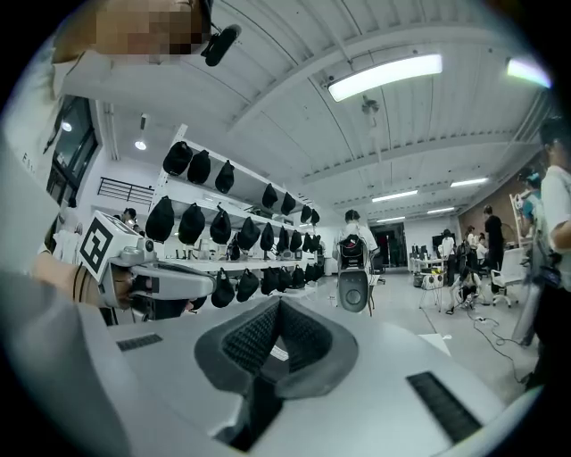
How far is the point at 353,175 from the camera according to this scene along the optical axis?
2.802 metres

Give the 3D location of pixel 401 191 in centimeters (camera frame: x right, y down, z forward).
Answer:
(356.7, -114.7, 320.8)

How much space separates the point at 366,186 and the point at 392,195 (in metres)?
0.726

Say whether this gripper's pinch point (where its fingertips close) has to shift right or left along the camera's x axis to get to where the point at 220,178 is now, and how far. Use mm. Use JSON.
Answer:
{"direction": "left", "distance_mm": 449}

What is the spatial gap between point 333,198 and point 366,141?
7.728 ft

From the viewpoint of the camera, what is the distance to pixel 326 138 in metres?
1.880

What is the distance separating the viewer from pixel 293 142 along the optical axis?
2.004 m

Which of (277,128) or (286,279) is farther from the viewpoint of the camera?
(277,128)

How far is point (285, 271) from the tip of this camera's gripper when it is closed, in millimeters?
1286

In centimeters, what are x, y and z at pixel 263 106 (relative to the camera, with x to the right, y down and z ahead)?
(-22.8, -138.8, 119.7)

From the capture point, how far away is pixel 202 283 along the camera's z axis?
0.412 ft

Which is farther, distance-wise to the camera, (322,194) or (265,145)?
(322,194)

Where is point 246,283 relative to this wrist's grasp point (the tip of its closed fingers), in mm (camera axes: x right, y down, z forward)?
(-272, 352, 842)

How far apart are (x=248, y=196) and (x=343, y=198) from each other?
134.53 inches

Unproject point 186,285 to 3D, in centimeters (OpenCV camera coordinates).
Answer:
(-10.2, 5.8, 11.6)

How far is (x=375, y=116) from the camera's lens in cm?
115.0

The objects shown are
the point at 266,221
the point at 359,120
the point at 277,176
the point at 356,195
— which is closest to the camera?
the point at 266,221

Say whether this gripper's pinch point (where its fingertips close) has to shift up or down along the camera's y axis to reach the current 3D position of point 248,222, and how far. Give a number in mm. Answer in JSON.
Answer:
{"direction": "up", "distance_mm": 107}

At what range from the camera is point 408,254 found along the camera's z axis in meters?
3.859

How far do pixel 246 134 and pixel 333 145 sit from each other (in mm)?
1436

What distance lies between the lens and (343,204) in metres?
4.308

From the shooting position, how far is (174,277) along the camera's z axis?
0.113m

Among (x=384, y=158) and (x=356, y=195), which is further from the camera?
(x=356, y=195)

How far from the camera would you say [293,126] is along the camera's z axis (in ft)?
5.528

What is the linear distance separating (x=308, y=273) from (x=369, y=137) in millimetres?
2337

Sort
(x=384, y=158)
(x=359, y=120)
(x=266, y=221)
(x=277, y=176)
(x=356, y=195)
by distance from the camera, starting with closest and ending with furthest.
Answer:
1. (x=266, y=221)
2. (x=359, y=120)
3. (x=384, y=158)
4. (x=277, y=176)
5. (x=356, y=195)

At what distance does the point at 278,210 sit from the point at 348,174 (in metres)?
2.086
